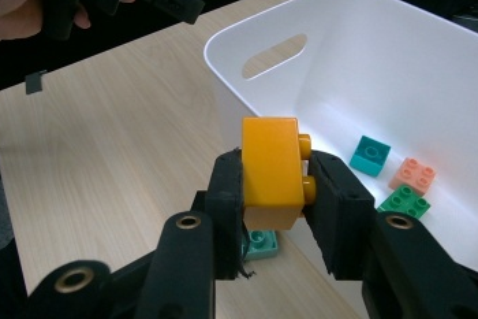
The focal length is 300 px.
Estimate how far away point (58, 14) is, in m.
0.267
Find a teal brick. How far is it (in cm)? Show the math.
Location: (370, 155)
Endpoints: (362, 173), (376, 141)
Apparent size = √((376 − 362)² + (173 − 141)²) = 35 px
True size ≈ 3.9 cm
Depth = focal length × true size ÷ apparent size = 300 × 3.9 ÷ 35 = 33.4 cm
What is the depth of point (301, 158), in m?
0.100
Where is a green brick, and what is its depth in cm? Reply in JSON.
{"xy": [403, 200], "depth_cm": 27.9}
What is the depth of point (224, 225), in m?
0.074
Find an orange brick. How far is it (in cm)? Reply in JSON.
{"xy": [271, 171], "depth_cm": 9.5}
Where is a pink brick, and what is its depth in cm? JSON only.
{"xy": [417, 175], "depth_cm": 29.5}
